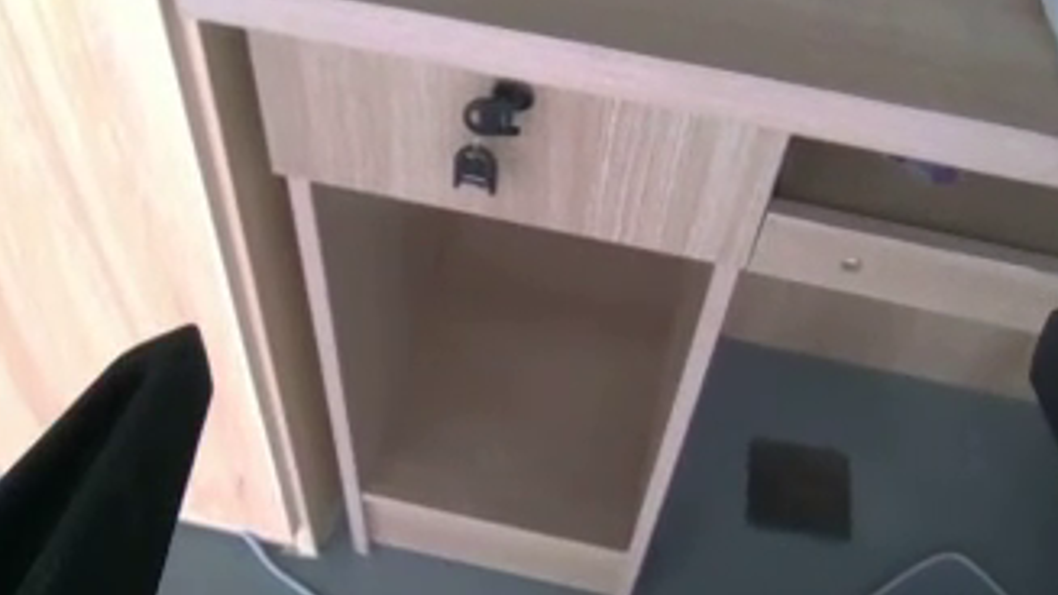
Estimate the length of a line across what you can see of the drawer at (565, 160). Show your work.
Real size ≈ 27.1 cm
Edge pixels: (264, 100), (765, 200)
Size in pixels = sqrt((765 - 264)^2 + (200 - 100)^2) = 511 px
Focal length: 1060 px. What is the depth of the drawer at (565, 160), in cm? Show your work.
Depth = focal length * real size / size in pixels = 1060 * 27.1 / 511 = 56.2 cm
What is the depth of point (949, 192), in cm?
57.9
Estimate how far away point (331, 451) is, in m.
0.946
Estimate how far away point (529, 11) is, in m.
0.495
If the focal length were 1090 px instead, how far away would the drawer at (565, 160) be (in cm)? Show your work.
Depth = focal length * real size / size in pixels = 1090 * 27.1 / 511 = 57.8 cm
